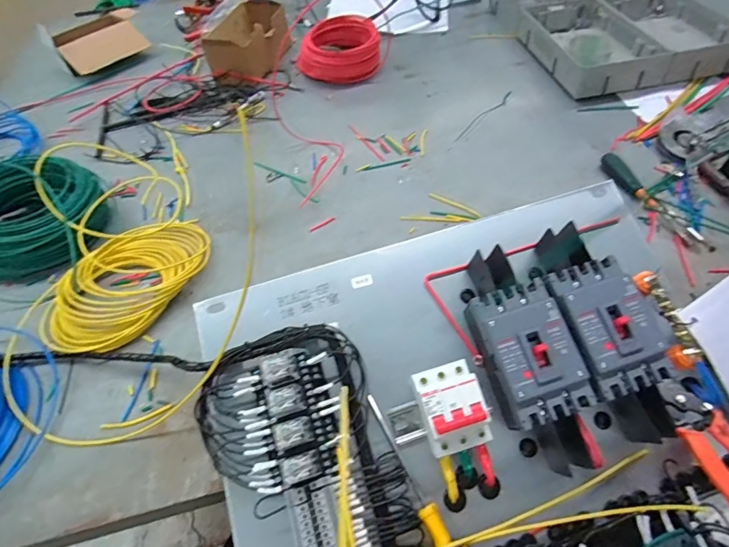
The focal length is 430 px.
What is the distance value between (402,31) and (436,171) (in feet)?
1.773

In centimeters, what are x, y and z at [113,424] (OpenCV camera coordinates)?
(-27.7, 16.7, 49.6)

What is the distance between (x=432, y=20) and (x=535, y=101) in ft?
1.332

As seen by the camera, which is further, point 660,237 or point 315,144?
point 315,144

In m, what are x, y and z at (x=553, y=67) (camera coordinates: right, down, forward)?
(0.377, -0.407, 0.823)

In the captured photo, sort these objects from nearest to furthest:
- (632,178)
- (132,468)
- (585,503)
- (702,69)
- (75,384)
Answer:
(585,503)
(132,468)
(75,384)
(632,178)
(702,69)

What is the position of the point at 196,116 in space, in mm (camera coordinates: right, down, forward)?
(-329, -311, 874)

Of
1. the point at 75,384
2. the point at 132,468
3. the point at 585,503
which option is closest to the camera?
the point at 585,503

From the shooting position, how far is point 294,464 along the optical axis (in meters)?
0.371

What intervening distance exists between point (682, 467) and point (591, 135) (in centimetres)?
53.3

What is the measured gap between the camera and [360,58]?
90.9 cm

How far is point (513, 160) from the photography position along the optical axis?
0.716 metres

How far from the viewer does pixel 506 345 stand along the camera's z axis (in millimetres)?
397

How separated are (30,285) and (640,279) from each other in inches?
32.09

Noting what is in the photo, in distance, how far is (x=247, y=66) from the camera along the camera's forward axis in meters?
0.901

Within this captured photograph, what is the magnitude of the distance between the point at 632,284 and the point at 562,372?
0.116 metres

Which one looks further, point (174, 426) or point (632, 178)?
point (632, 178)

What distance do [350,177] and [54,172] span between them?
0.455 m

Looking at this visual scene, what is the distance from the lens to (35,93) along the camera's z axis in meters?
1.075

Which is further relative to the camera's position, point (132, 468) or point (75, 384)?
point (75, 384)

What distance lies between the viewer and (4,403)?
519 millimetres

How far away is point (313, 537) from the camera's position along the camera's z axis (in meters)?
0.369

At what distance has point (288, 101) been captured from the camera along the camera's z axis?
0.883 metres
